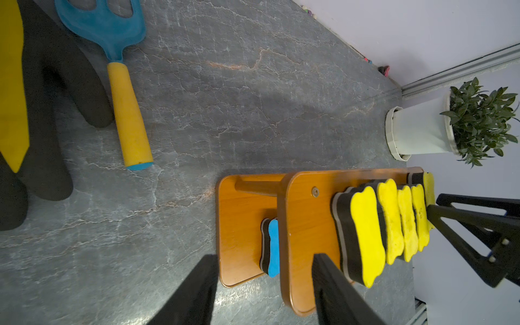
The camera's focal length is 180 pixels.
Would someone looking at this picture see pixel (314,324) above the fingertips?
No
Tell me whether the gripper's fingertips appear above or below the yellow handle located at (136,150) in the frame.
Below
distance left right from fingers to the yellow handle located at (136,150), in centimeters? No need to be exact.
12 cm left
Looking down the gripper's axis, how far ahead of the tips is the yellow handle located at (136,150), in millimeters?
About 103 mm
